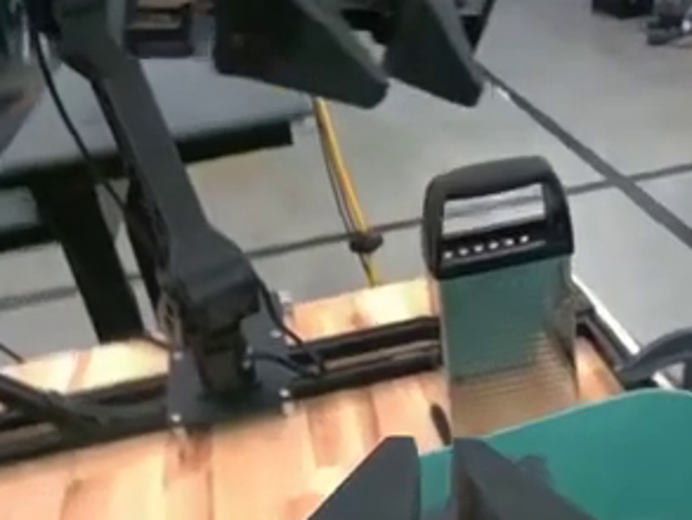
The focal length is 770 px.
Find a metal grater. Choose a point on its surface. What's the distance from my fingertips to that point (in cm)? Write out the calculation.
Where the fingertips would meet: at (445, 470), depth ≈ 10.9 cm
Metal grater: at (501, 263), depth ≈ 58.8 cm
Forward = object depth - fingertip depth = 58.8 - 10.9 = 47.9 cm
Right of the fingertips ≈ 9.0 cm
Down from the fingertips ≈ -7.7 cm
Total distance = √(forward² + right² + down²) = √(47.9² + 9.0² + (-7.7)²) = 49.3 cm
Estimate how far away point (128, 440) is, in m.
0.747
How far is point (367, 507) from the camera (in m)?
0.080
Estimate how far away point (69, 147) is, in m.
1.087
